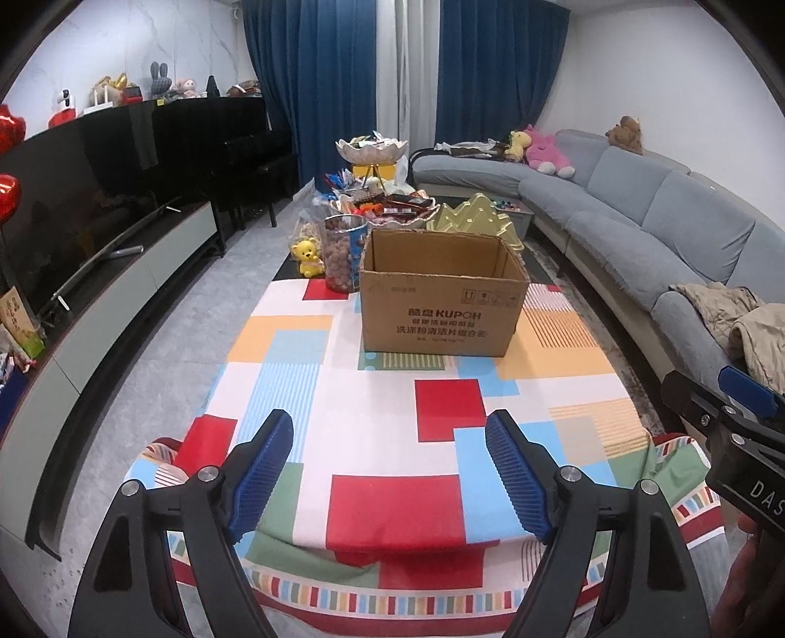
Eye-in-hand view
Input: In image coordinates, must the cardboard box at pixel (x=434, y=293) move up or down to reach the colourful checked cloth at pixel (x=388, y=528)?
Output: down
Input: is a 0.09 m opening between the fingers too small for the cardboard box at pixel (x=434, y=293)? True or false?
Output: true
